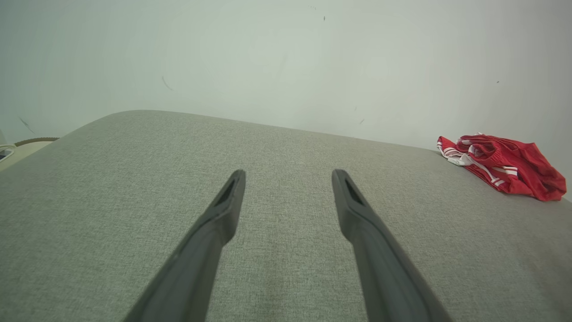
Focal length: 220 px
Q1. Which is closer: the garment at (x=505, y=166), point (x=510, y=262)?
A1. Point (x=510, y=262)

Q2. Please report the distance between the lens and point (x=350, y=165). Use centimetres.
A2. 33.7 cm

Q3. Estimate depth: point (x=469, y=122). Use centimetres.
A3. 64.2 cm

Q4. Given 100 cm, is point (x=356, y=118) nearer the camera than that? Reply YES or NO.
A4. YES

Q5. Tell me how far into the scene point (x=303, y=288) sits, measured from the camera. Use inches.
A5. 6.8 in

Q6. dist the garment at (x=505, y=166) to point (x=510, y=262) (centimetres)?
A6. 20.9 cm

